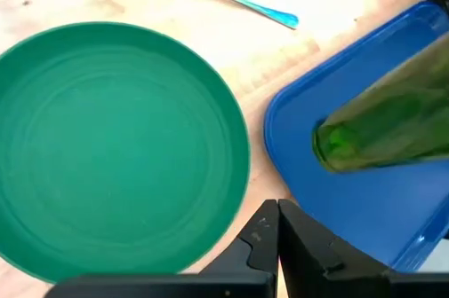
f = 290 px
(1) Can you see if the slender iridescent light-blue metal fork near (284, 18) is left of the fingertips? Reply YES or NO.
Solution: NO
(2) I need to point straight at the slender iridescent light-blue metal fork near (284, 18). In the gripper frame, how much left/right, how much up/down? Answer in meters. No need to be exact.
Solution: 0.04 m to the right; 0.11 m up
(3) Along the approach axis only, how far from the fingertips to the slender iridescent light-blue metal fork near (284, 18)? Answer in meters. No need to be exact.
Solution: 0.34 m
